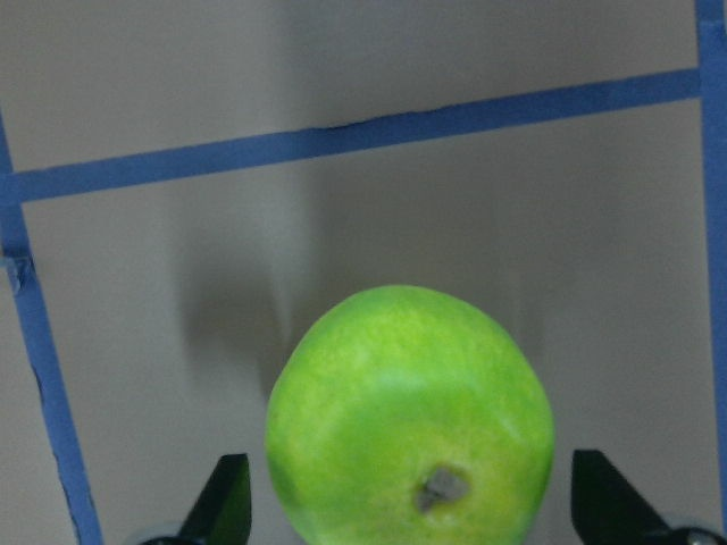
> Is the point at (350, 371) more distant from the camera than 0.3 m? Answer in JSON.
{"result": false}
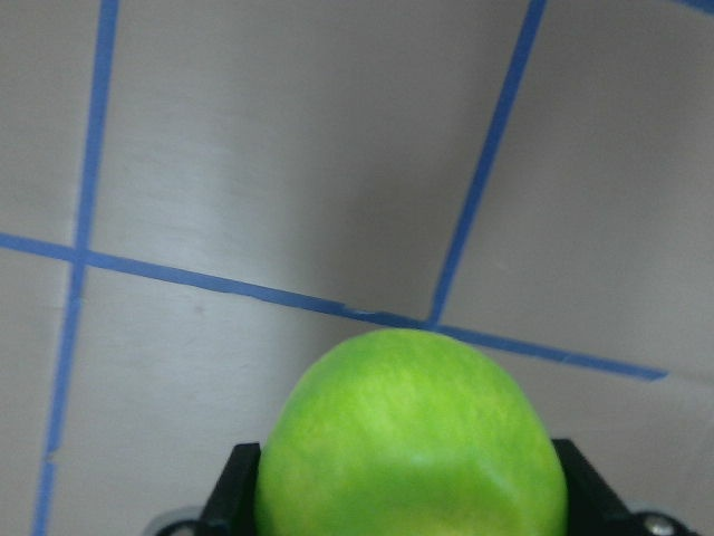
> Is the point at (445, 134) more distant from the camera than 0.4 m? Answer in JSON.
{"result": false}
